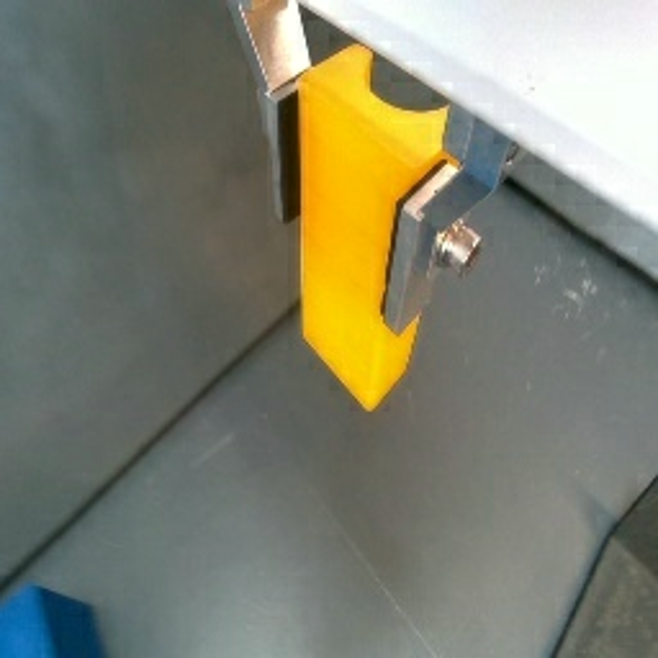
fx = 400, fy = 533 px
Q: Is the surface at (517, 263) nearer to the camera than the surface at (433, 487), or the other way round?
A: That's the surface at (433, 487).
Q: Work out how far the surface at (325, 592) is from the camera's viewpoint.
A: Roughly 21.0 centimeters.
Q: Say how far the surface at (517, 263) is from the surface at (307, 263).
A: I get 20.4 centimeters.
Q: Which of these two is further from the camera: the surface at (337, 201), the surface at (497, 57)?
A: I'd go with the surface at (337, 201).
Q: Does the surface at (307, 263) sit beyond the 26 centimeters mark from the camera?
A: no
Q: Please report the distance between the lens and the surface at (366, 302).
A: It's about 15.3 centimeters away.
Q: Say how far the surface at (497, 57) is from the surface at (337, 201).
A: That's roughly 7.6 centimeters.
